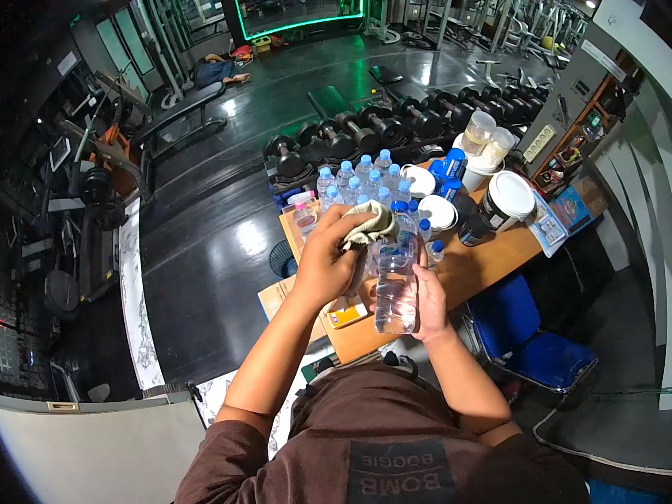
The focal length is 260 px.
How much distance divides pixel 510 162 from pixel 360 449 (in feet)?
4.429

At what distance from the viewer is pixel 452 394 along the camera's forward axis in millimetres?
364

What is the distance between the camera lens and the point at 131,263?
1.855m

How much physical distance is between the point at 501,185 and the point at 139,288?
256.0 centimetres

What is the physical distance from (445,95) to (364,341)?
127.1cm

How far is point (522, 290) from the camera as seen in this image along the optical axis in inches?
45.03

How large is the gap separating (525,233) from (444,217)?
46.4 cm

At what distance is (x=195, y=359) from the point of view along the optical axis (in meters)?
1.507

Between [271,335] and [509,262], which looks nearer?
[271,335]

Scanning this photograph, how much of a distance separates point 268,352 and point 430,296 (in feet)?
0.825

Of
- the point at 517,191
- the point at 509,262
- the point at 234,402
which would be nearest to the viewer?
the point at 234,402

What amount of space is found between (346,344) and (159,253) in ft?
6.229

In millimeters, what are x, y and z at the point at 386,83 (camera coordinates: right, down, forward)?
(399, -1468, 1862)

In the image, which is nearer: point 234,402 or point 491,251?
point 234,402

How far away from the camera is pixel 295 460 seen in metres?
0.214

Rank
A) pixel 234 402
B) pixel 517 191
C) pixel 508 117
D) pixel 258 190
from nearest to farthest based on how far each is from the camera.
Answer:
pixel 234 402 < pixel 517 191 < pixel 508 117 < pixel 258 190

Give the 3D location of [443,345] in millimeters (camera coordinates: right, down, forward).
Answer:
(173, 151, 373)

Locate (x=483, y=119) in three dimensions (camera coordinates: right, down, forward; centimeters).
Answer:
(47.2, -44.8, 66.7)

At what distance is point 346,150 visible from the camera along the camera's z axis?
97.2 cm

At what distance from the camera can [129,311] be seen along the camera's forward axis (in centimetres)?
166.6

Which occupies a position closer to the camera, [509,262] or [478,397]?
[478,397]

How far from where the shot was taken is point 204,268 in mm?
1751

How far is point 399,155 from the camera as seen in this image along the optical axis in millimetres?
1869
